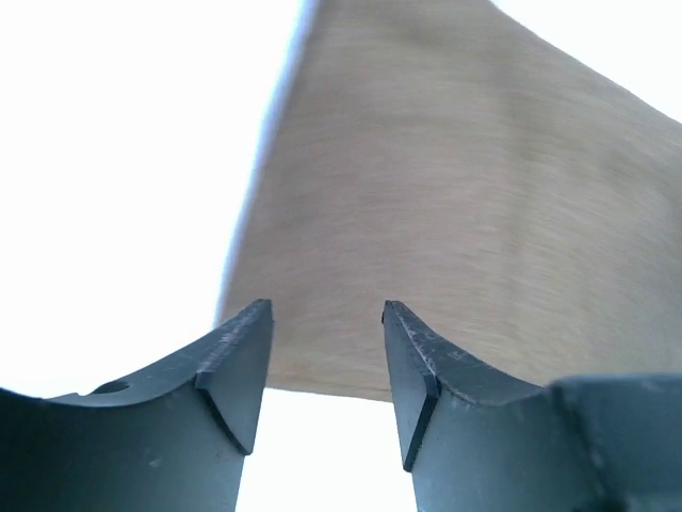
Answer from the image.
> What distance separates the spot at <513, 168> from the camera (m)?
about 0.252 m
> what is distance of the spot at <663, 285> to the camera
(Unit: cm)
about 32.9 cm
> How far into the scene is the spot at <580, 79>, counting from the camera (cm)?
about 24.4 cm
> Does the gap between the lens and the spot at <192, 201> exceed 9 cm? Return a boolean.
true
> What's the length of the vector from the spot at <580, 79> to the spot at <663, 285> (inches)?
about 7.5 in
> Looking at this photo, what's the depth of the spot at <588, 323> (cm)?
about 32.1 cm
